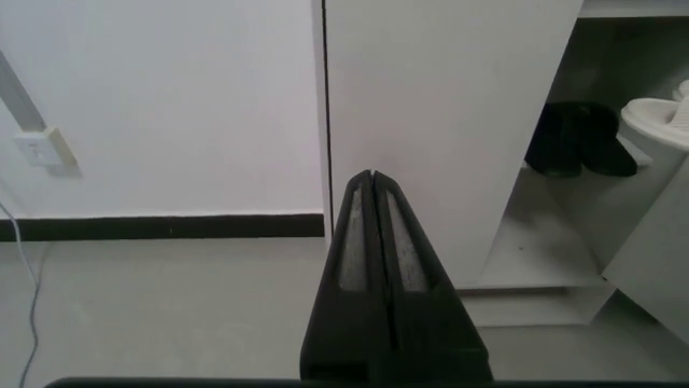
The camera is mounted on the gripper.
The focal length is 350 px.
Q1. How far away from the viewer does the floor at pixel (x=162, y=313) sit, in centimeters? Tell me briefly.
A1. About 70.7 cm from the camera.

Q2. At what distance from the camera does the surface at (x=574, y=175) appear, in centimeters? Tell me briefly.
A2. 47.4 cm.

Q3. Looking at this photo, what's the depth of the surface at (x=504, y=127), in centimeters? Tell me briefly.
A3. 39.3 cm from the camera.

